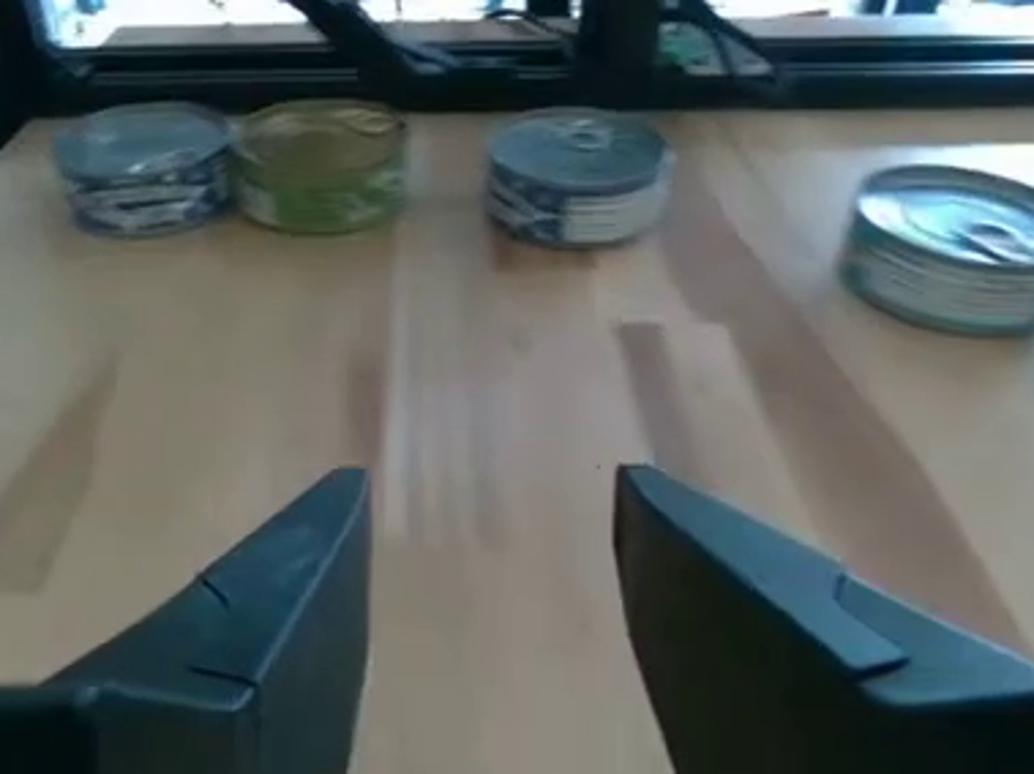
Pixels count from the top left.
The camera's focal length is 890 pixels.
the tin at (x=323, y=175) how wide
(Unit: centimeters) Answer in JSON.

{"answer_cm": 7.6}

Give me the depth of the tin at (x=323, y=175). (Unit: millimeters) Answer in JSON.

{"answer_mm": 399}

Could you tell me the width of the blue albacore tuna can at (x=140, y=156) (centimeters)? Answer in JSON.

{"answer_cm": 7.4}

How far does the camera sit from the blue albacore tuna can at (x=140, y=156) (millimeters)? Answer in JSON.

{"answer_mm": 409}

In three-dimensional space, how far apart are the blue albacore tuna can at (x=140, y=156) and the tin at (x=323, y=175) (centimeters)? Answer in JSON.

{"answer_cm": 8.7}

